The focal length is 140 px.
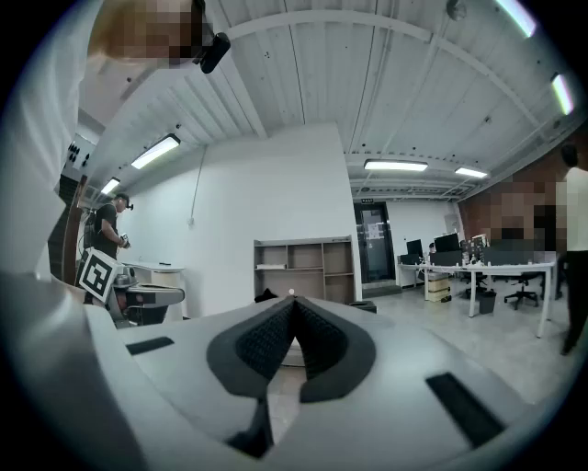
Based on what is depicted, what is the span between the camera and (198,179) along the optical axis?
5.685 feet

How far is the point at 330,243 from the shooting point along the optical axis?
131.1cm

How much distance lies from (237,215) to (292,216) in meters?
0.64

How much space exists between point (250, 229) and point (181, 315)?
4.572ft

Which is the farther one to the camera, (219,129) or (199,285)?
(219,129)

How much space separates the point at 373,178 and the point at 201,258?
11.935 ft

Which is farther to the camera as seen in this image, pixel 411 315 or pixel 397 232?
pixel 397 232

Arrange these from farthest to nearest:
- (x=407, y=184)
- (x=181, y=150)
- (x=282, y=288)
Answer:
(x=407, y=184)
(x=181, y=150)
(x=282, y=288)

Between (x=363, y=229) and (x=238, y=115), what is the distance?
13.602ft

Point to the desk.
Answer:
[158,267]

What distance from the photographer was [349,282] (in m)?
1.20

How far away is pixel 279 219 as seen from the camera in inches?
56.26

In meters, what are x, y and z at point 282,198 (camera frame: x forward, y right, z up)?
(1.475, -0.157, 0.335)

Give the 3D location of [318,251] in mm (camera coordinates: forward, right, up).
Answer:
(1319, 206, -216)

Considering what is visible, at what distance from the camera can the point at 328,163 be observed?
149.2cm

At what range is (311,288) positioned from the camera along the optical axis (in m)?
1.25

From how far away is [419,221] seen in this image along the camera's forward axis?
12.178 feet

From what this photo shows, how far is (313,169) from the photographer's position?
1.50 metres
